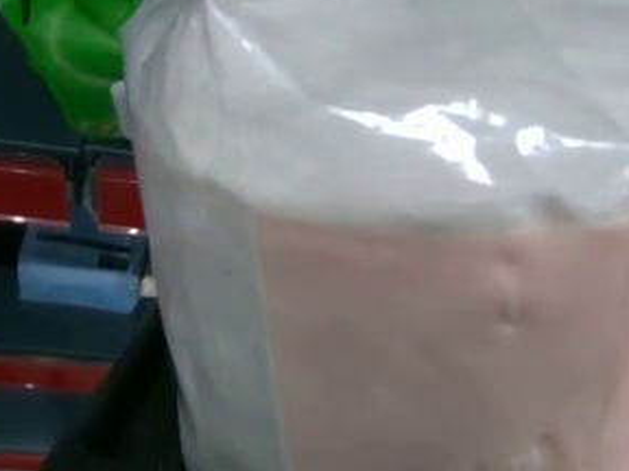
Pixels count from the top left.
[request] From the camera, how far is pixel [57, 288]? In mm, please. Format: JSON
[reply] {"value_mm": 770}
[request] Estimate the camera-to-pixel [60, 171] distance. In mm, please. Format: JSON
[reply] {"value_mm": 403}
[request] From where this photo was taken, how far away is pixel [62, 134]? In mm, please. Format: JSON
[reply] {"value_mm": 401}
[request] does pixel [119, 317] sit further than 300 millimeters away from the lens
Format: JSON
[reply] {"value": true}
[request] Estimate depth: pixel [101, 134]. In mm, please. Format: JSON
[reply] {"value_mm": 390}
